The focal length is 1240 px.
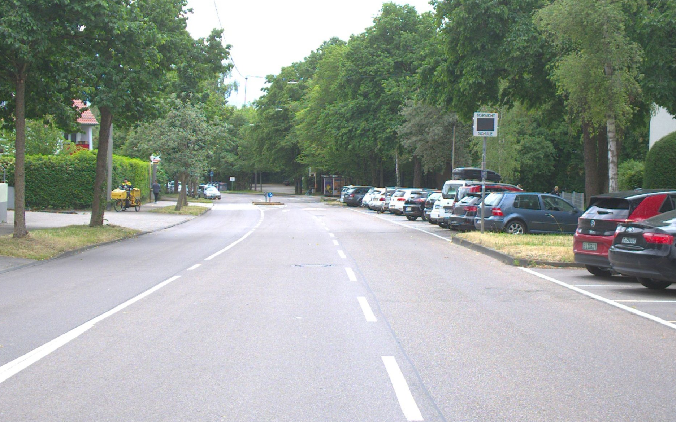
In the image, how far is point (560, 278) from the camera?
68.0 feet

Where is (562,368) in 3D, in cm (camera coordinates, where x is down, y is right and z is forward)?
(133, 191, 1053)

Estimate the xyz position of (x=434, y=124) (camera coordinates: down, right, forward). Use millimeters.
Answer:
(-5355, 6059, 77378)

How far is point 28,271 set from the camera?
74.7 feet

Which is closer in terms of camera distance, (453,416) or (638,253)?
(453,416)

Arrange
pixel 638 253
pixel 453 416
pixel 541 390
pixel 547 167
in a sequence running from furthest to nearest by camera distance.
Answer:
pixel 547 167, pixel 638 253, pixel 541 390, pixel 453 416

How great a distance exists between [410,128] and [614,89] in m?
49.0

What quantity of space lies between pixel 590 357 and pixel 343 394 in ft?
9.77

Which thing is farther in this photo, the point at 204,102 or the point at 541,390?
the point at 204,102

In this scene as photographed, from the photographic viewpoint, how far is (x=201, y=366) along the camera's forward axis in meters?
10.6

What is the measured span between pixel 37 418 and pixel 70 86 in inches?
1038

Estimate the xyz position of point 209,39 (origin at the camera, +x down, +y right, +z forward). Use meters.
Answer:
(-5.13, -3.84, 37.13)

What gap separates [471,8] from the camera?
123ft

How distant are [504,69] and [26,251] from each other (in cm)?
1743

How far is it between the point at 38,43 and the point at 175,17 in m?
6.51

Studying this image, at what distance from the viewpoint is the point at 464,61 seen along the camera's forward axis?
40073 mm

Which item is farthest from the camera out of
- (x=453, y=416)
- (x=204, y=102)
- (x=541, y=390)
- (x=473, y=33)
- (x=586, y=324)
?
(x=204, y=102)

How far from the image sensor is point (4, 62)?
2793cm

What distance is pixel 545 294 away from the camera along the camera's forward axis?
58.3ft

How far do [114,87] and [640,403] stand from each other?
2652 cm

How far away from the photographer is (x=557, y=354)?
11611mm

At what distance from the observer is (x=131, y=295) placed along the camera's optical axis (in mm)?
17415

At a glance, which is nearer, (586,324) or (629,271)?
(586,324)
